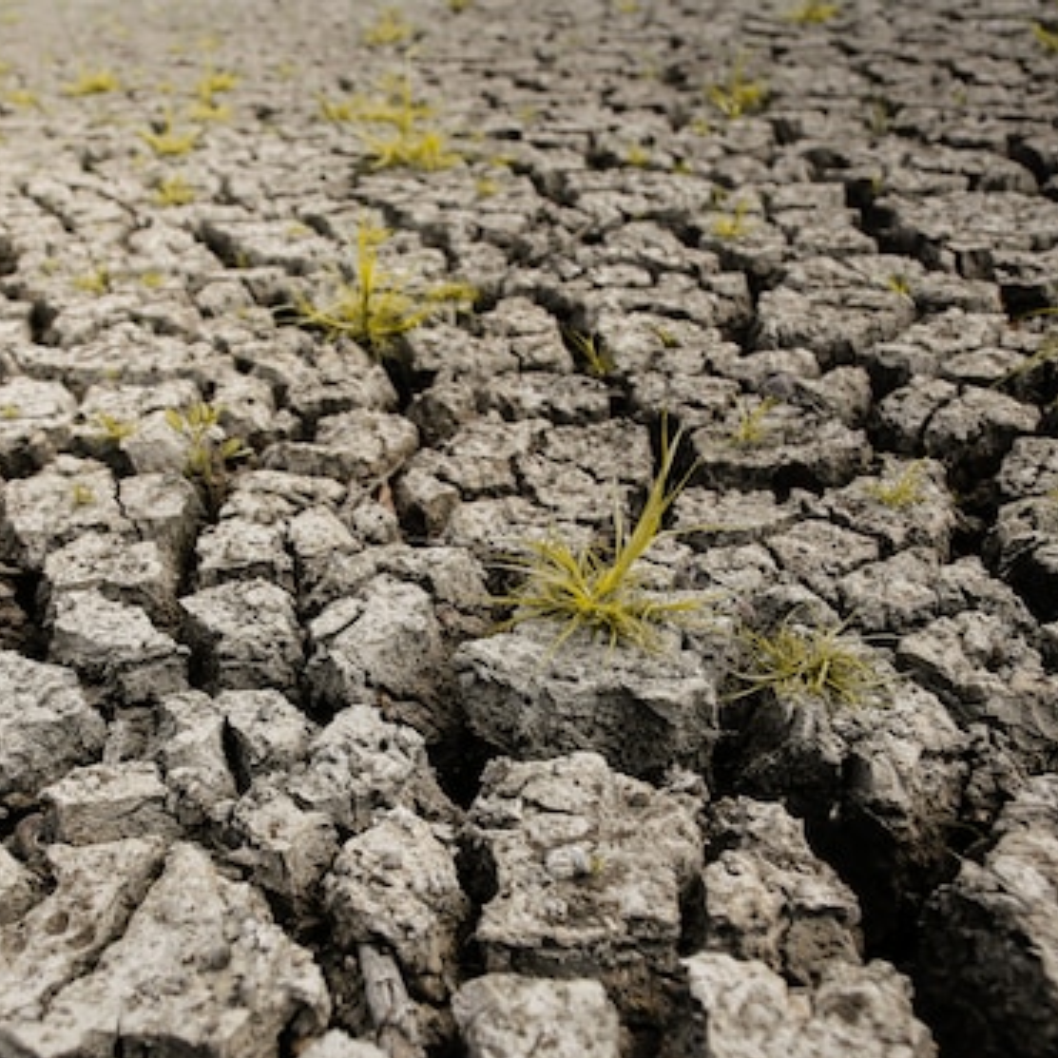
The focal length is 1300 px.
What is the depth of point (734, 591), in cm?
56.6
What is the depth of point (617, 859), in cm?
45.4
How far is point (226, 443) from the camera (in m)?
0.698
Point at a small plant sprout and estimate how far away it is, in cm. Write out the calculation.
Pixel: (605, 577)
Edges: (506, 625), (682, 486)
Apparent span = sqrt((682 - 506)**2 + (625 - 486)**2) = 224 px
Physical span ~ 9.5 cm
Distance from the camera = focal length * physical span / apparent span = 1300 * 9.5 / 224 = 55.1 cm
